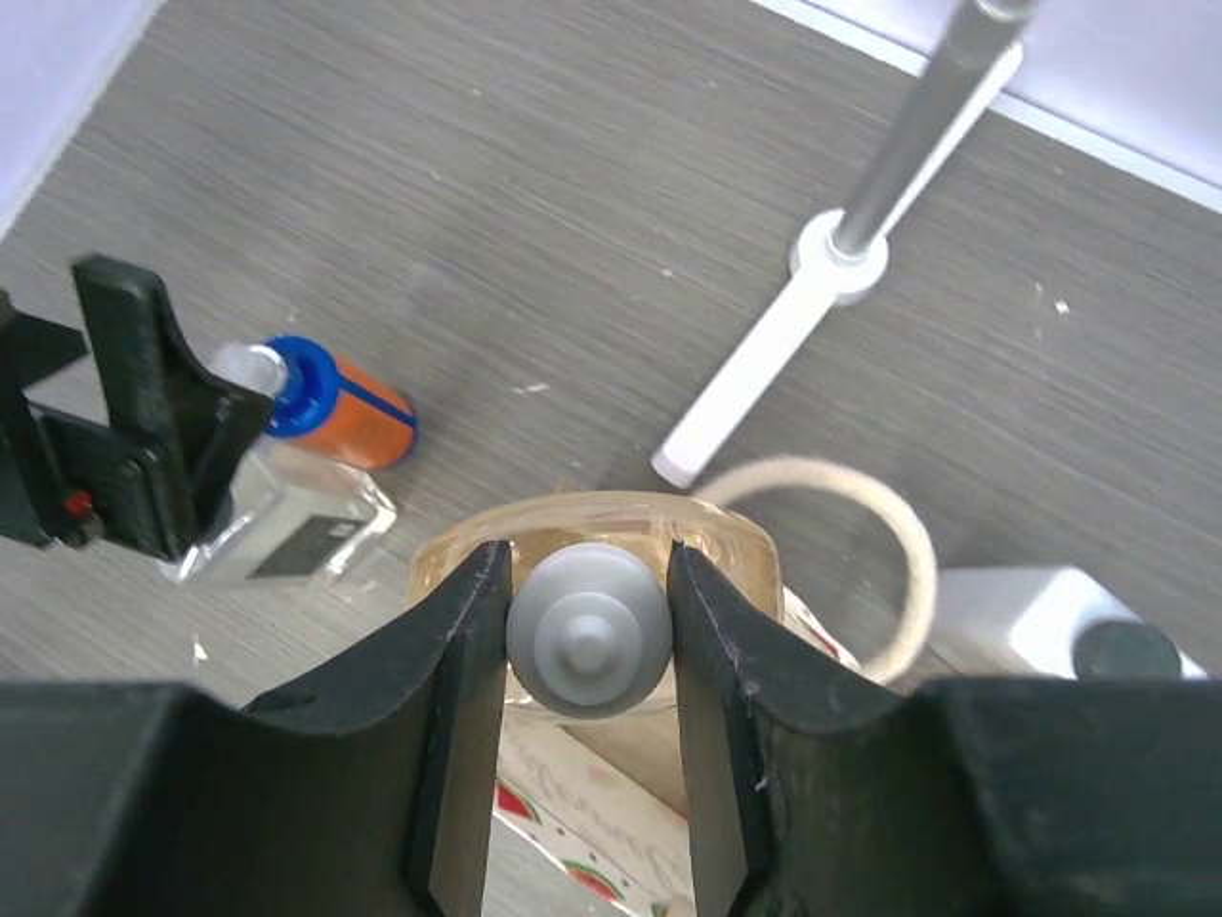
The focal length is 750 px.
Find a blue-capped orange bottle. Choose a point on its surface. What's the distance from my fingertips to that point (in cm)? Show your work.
Where the fingertips would meet: at (589, 557), depth ≈ 14.9 cm
Blue-capped orange bottle: at (333, 411), depth ≈ 39.4 cm
Forward = object depth - fingertip depth = 39.4 - 14.9 = 24.5 cm
Right of the fingertips ≈ -13.9 cm
Down from the fingertips ≈ -4.7 cm
Straight-line distance = √(forward² + right² + down²) = √(24.5² + (-13.9)² + (-4.7)²) = 28.6 cm
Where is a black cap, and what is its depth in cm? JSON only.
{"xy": [1114, 648], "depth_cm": 29.4}
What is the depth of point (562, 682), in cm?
12.7
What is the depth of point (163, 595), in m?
0.522
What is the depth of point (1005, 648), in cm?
32.7
